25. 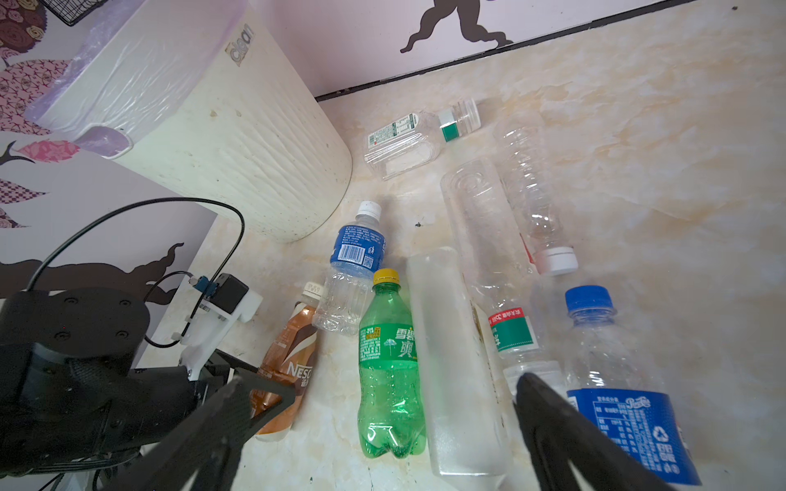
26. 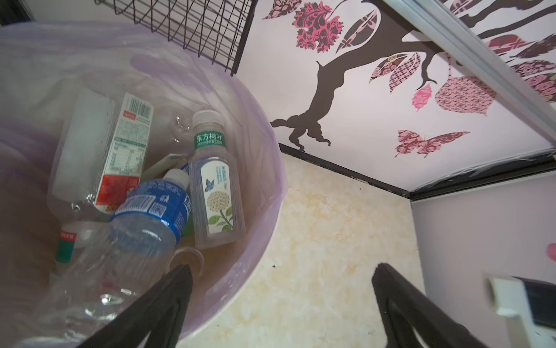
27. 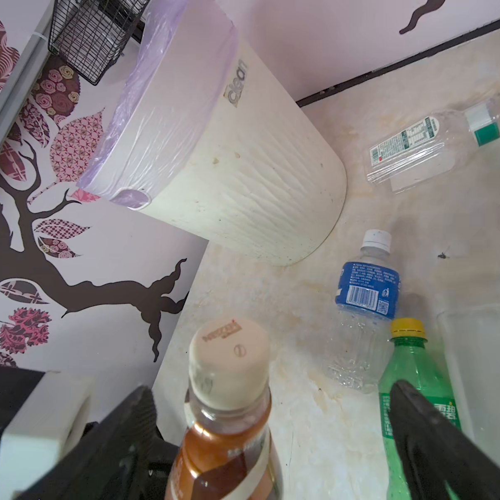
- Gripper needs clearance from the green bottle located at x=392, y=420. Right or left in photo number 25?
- left
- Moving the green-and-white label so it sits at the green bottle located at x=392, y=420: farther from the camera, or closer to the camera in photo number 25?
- closer
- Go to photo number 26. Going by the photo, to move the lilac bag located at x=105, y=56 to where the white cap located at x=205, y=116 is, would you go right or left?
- right
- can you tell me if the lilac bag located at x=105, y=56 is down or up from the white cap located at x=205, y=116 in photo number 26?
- up
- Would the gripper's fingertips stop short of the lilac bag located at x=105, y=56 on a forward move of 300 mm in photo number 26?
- no
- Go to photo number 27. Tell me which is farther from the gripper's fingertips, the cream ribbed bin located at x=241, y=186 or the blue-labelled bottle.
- the cream ribbed bin
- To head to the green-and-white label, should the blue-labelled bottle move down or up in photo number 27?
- up
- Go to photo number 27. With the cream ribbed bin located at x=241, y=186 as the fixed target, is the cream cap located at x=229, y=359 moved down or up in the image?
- up
